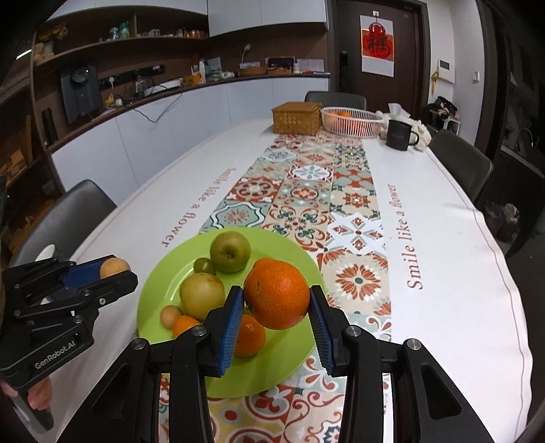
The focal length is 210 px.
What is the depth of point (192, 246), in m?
0.274
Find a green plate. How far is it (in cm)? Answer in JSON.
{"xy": [250, 376], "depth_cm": 15.5}
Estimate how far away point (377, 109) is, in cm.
170.0
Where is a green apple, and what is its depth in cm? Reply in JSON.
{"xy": [230, 248], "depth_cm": 23.4}
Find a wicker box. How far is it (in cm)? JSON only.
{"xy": [294, 117], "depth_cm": 64.5}
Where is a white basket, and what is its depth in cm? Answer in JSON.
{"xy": [364, 123], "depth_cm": 62.7}
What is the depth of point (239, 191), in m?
0.412
